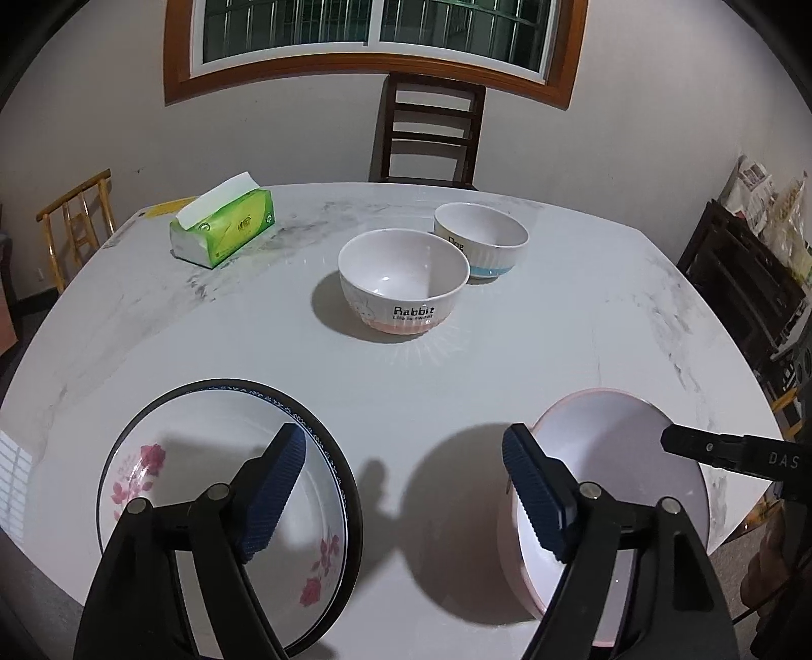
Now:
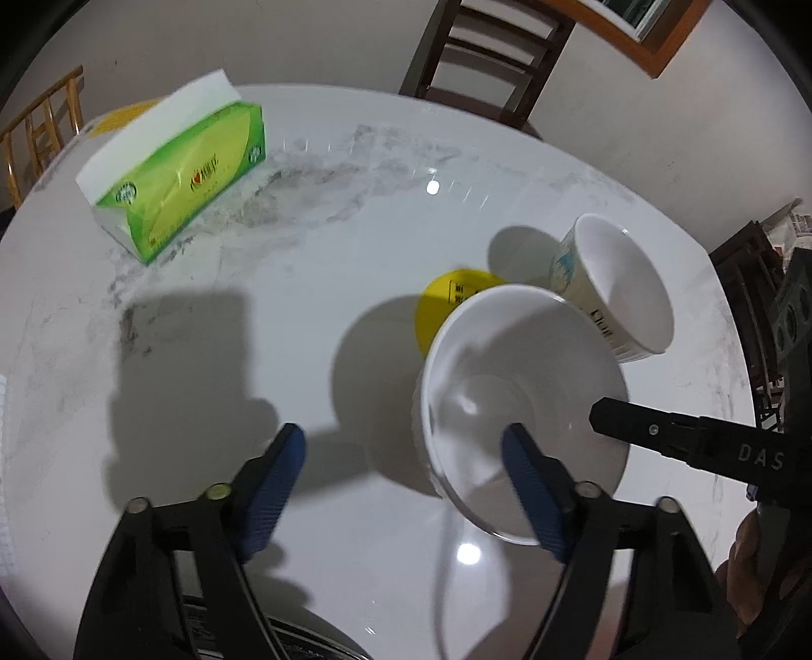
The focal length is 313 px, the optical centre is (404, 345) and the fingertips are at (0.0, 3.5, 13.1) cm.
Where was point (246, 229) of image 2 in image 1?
[267, 252]
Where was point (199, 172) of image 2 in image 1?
[241, 222]
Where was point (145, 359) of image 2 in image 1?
[211, 303]
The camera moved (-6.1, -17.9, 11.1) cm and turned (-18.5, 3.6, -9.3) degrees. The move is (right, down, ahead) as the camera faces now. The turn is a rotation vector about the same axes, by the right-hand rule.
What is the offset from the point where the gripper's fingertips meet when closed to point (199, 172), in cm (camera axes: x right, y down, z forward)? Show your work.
Same point in image 1: (241, 222)
Lens distortion: too large to triangulate
Depth ≈ 15.0 cm
Right of the camera ≈ -13.6 cm
Down from the camera ≈ -11.4 cm
Offset = (right, down, depth) − fingertips = (-13.6, -11.4, 15.0) − (0.0, 3.5, 13.1) = (-13.6, -14.9, 1.9) cm
Between the fingers? no
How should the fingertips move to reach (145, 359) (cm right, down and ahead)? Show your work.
Same point in image 1: (211, 303)
Lens distortion: too large to triangulate
Depth ≈ 13.7 cm
Right of the camera ≈ -15.3 cm
Down from the camera ≈ 0.8 cm
Offset = (right, down, depth) − fingertips = (-15.3, 0.8, 13.7) − (0.0, 3.5, 13.1) = (-15.3, -2.7, 0.6) cm
Between the fingers? no
